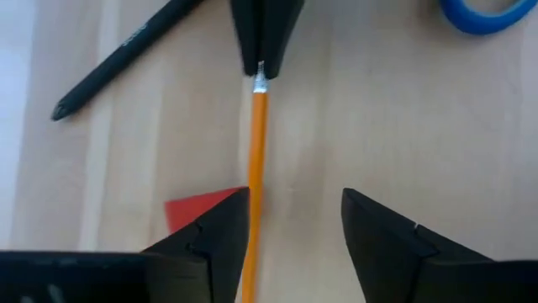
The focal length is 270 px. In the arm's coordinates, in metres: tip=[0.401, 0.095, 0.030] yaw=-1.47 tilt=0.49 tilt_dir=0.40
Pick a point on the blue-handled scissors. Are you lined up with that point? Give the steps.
Blue-handled scissors: pixel (473, 22)
Spot straight below the gripper: (301, 198)
Gap right in the picture: about 0.085 m
Gap up in the picture: about 0.084 m
Picture right, in the arm's axes = (cos(yaw), sin(yaw)) = (cos(-1.47), sin(-1.47)) = (0.101, -0.995)
Picture up, in the arm's axes = (-sin(yaw), cos(yaw)) = (0.995, 0.101)
Move = gap right * picture right + gap up * picture up = 0.085 * (0.101, -0.995) + 0.084 * (0.995, 0.101) = (0.092, -0.076) m
New position = tip + move = (0.401, 0.095) + (0.092, -0.076) = (0.493, 0.019) m
Distance to move = sqrt(0.092^2 + (-0.076)^2) = 0.119 m
Lined up (within 0.02 m)? 0.119 >= 0.02, so no
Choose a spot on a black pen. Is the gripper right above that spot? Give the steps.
Black pen: pixel (92, 81)
Spot straight below the gripper: (301, 198)
Gap right in the picture: about -0.120 m
Gap up in the picture: about 0.067 m
Picture right, in the arm's axes = (cos(yaw), sin(yaw)) = (cos(-1.47), sin(-1.47)) = (0.101, -0.995)
Picture up, in the arm's axes = (-sin(yaw), cos(yaw)) = (0.995, 0.101)
Move = gap right * picture right + gap up * picture up = -0.120 * (0.101, -0.995) + 0.067 * (0.995, 0.101) = (0.055, 0.126) m
New position = tip + move = (0.401, 0.095) + (0.055, 0.126) = (0.456, 0.221) m
Distance to move = sqrt(0.055^2 + 0.126^2) = 0.137 m
Lined up (within 0.02 m)? 0.137 >= 0.02, so no
